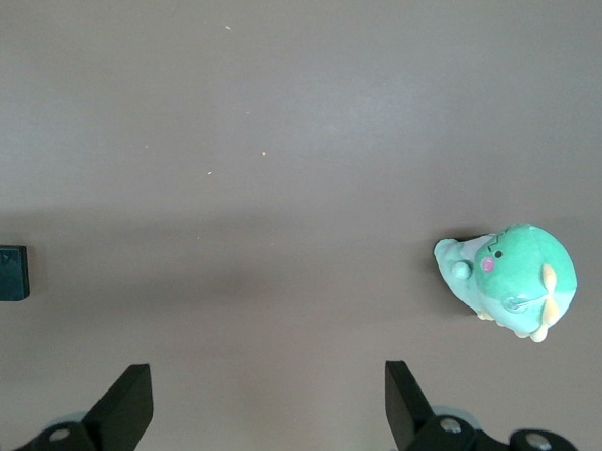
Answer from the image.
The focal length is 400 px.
distance from pixel (365, 276) to pixel (259, 423)?
a: 45.1 cm
b: 29.8 cm
c: 19.7 cm
d: 13.1 cm
b
How distant is pixel (209, 25) from pixel (470, 17)?
a: 12.3 cm
b: 35.6 cm
c: 7.3 cm
d: 21.0 cm
b
Find the distance between pixel (565, 437) and the camera.
a: 64.9 cm
b: 20.2 cm
c: 36.2 cm
a
